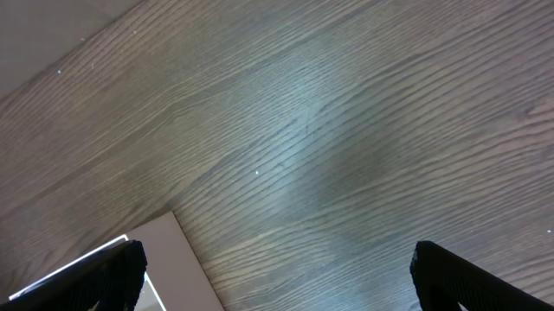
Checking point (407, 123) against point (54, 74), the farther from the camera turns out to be point (54, 74).
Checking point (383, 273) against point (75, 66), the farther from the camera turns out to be point (75, 66).
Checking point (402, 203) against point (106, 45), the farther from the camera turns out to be point (106, 45).
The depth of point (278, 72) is 37.3cm.
